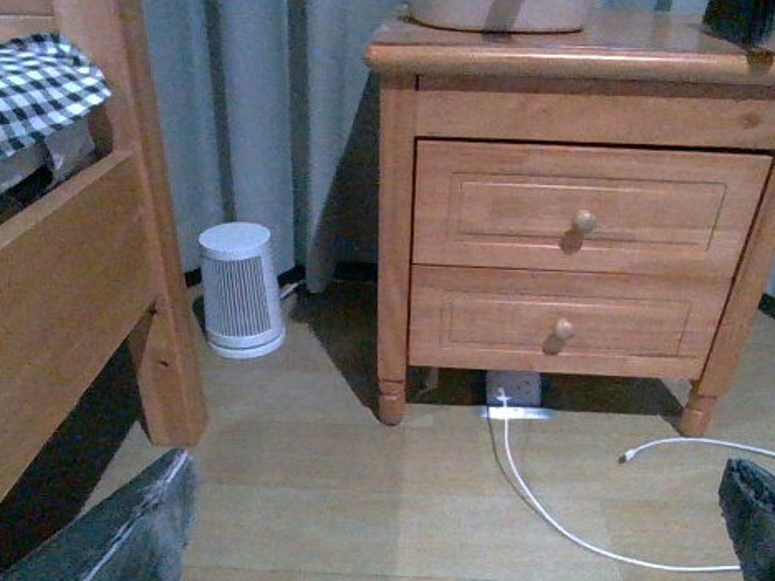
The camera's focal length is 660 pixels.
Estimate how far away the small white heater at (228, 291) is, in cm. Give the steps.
True size ≈ 11.6 cm
Edges: (203, 296), (276, 284)
Size in pixels = √((276 - 203)² + (296 - 284)²) = 74 px
Distance = focal length × true size / size in pixels = 660 × 11.6 / 74 = 103.5 cm
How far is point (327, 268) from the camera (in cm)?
116.8
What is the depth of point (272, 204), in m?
1.113
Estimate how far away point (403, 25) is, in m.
0.766
